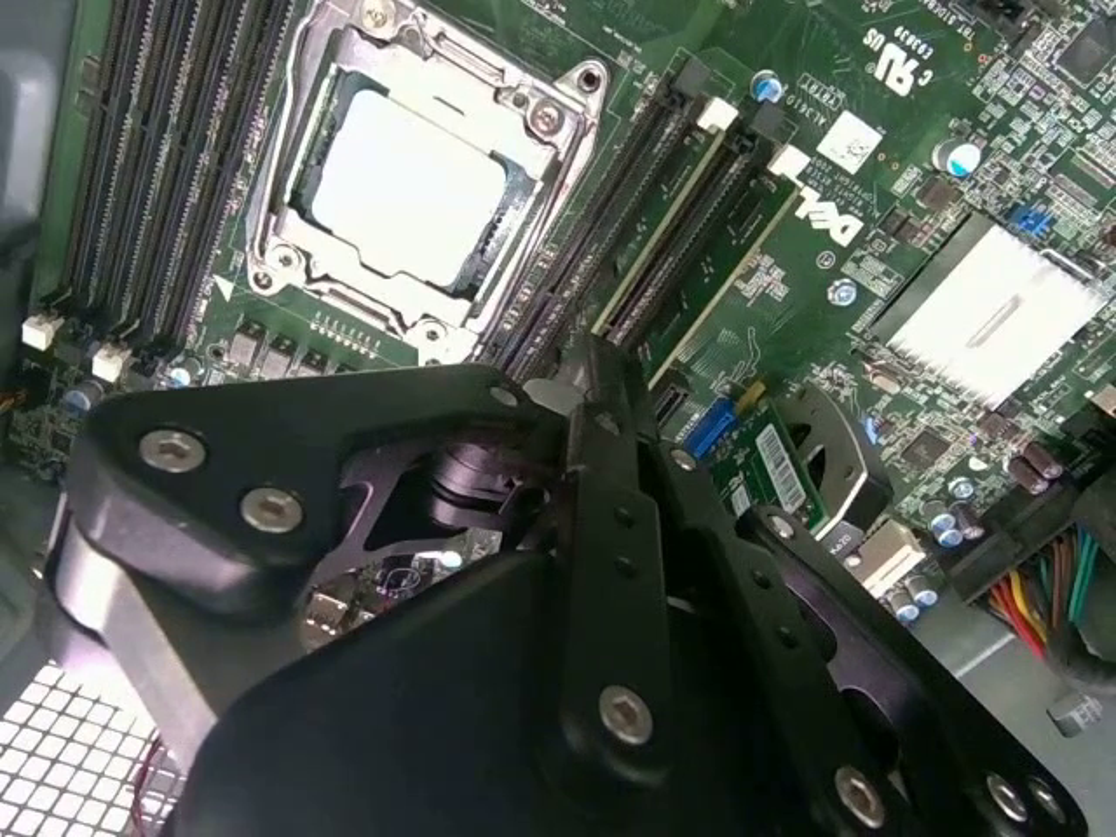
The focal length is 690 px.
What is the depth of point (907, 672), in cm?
9.9
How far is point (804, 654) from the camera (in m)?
0.09
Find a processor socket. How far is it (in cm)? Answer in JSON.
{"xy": [410, 183], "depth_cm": 18.1}
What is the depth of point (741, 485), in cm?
19.0
